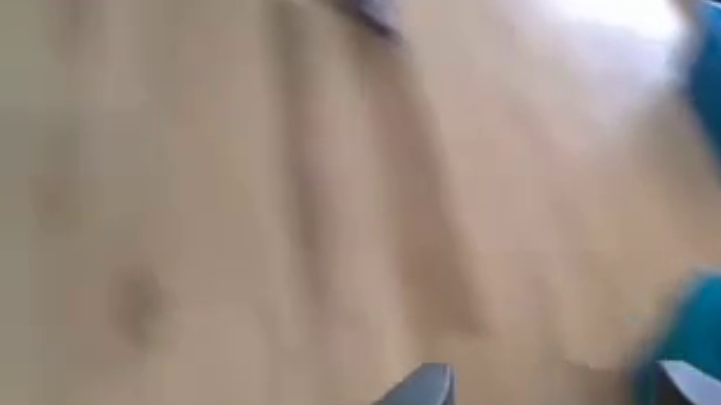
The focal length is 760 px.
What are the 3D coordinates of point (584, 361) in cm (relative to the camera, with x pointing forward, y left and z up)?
(36.1, -11.1, -7.9)

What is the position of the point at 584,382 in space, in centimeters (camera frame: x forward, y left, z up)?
(35.2, -10.9, -8.7)

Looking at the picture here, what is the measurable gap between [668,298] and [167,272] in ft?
0.87

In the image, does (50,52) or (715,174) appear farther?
(715,174)

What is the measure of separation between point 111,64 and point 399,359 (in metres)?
0.20

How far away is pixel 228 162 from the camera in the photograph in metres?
0.38

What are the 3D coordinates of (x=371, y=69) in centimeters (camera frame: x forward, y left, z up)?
(45.6, -0.8, 7.7)

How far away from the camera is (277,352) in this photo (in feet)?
1.04

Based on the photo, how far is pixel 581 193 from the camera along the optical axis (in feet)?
1.46

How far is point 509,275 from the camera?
384mm

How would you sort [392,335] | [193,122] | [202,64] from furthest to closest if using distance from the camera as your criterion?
[202,64]
[193,122]
[392,335]

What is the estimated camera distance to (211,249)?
34.1cm

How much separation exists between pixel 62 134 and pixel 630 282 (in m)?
0.29

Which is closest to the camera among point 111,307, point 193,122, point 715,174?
point 111,307

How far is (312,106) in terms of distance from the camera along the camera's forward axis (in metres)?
0.42

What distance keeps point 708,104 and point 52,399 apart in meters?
0.46

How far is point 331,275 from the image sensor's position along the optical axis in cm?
35.1

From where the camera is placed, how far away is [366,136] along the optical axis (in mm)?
418

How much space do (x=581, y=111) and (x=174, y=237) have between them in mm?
288

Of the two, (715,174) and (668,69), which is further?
(668,69)

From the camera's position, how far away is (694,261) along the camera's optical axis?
436 mm

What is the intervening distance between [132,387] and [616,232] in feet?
0.91
